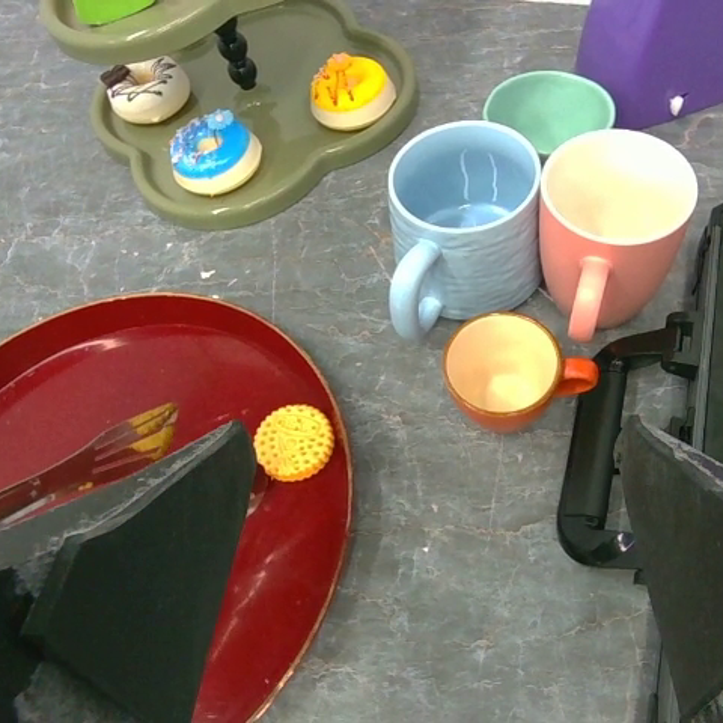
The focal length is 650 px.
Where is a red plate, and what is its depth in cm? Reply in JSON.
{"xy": [136, 353], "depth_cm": 44.3}
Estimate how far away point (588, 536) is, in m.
0.332
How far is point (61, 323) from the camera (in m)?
0.436
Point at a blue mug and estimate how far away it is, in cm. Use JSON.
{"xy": [464, 176], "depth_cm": 42.7}
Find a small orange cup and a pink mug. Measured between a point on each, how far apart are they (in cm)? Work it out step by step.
Small orange cup: at (508, 369), depth ≈ 35.4 cm
Pink mug: at (619, 179), depth ≈ 36.9 cm
Offset across the image ≈ 12.6 cm
Depth offset = 36.9 − 35.4 = 1.5 cm
Distance = √(offset across the image² + depth offset²) = √(12.6² + 1.5²) = 12.7 cm
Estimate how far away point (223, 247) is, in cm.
48.6
